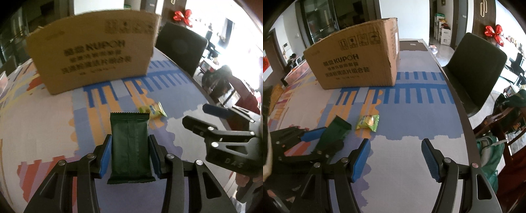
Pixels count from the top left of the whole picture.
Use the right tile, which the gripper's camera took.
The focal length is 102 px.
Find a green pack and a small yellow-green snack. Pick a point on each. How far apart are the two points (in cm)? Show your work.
Green pack: at (335, 132), depth ≈ 14.0 cm
Small yellow-green snack: at (368, 123), depth ≈ 16.0 cm
Difference across the image ≈ 5.4 cm
Depth difference = 16.0 - 14.0 = 2.0 cm
Distance = √(difference across the image² + depth difference²) = √(5.4² + 2.0²) = 5.8 cm
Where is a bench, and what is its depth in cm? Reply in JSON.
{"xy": [411, 118], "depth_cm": 17.7}
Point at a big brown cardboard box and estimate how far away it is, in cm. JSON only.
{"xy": [355, 62], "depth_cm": 17.6}
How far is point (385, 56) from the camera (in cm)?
16.4
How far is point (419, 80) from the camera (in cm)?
23.7
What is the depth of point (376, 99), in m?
0.211
